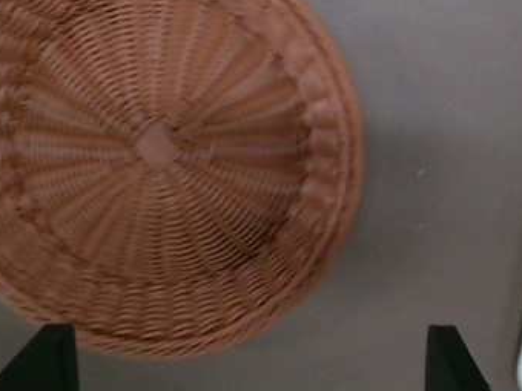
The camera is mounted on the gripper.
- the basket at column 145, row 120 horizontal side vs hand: left
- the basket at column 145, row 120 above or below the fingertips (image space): above
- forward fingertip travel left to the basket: 278 millimeters
